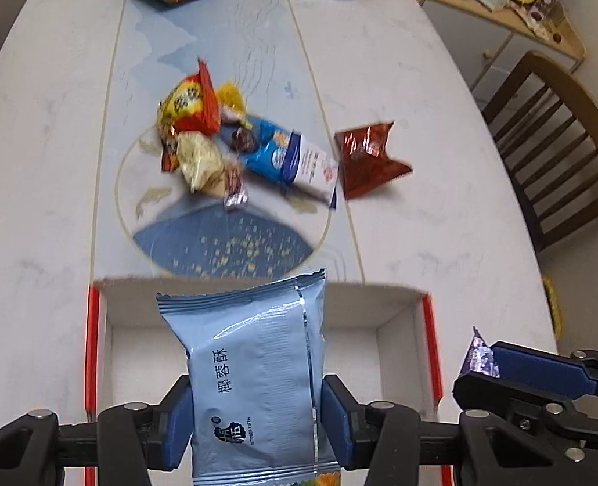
[request] Give a pixel on the open red-and-white box, and its distance along the optical axis in cm.
[reply] (397,310), 41.1 cm
[request] Find a light blue snack packet. Give the pixel, then the depth in cm.
[reply] (257,377), 14.3 cm
[request] Find a red-brown packet and give the pixel.
[reply] (367,159)
[request] Find the depth of pixel (415,230). Report lengths in cm. Answer in a sentence.
[reply] The scene depth at pixel (415,230) is 54.2 cm.
[request] What's the distance between pixel (528,14) and pixel (339,118), in cm? Answer in a sentence.
[reply] The distance from pixel (528,14) to pixel (339,118) is 89.2 cm.
[request] Point to a wooden chair.
[reply] (565,144)
